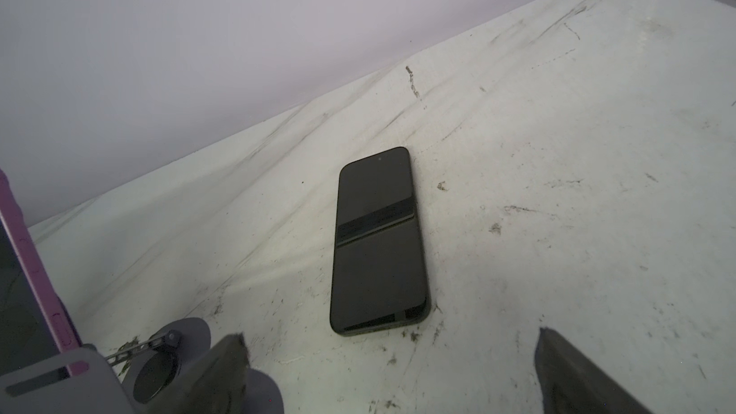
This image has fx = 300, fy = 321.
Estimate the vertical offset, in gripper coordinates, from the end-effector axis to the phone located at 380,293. 0.075 m down.
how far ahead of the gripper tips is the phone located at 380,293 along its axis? 0.089 m.
